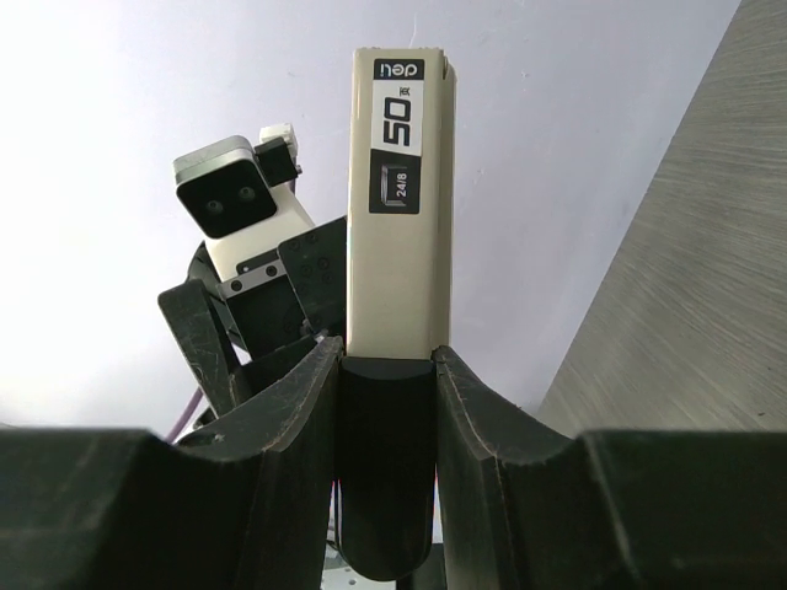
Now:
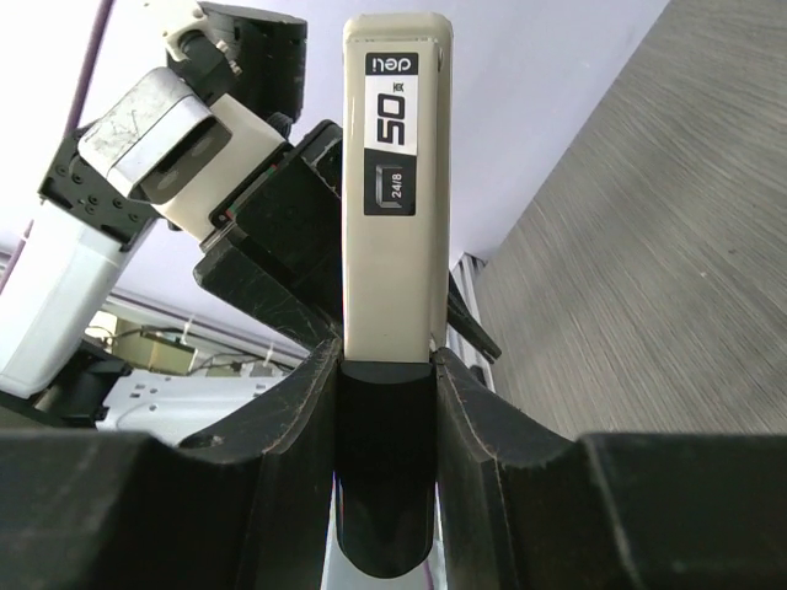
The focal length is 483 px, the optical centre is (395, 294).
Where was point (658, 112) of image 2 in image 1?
[663, 275]
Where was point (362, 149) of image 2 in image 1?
moved
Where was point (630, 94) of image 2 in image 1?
[634, 257]
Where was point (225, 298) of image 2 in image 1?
moved
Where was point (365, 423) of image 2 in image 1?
moved
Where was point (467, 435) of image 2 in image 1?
on the gripper
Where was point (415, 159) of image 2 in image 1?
moved
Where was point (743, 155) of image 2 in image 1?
[747, 316]
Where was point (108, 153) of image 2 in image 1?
moved
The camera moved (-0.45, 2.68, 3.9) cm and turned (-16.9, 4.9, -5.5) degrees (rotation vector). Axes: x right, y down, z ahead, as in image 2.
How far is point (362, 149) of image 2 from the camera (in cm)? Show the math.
Same point in image 1: it moved, so can't triangulate
Depth by eye ≈ 12.2 cm
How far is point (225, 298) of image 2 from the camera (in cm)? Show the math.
Same point in image 1: it moved, so can't triangulate
Depth by eye ≈ 20.4 cm
